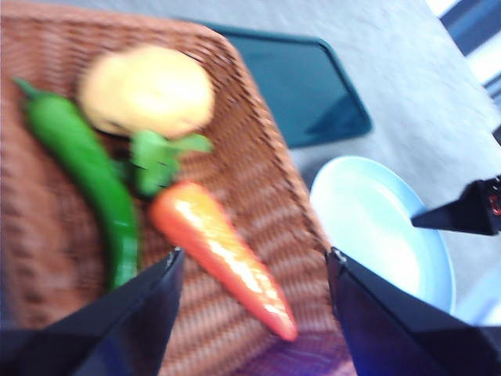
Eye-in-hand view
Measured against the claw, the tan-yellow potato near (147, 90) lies left.
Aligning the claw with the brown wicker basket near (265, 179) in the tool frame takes 0.008 m to the right and 0.022 m down.
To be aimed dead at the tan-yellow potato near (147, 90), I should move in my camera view up.
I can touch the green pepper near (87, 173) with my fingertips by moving 0.102 m to the left, 0.005 m up and 0.090 m forward.
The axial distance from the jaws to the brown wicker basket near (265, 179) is 0.156 m.
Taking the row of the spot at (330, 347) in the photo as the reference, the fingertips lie above it.
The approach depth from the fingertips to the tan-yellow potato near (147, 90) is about 0.126 m.
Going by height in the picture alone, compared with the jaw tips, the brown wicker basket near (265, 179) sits higher.
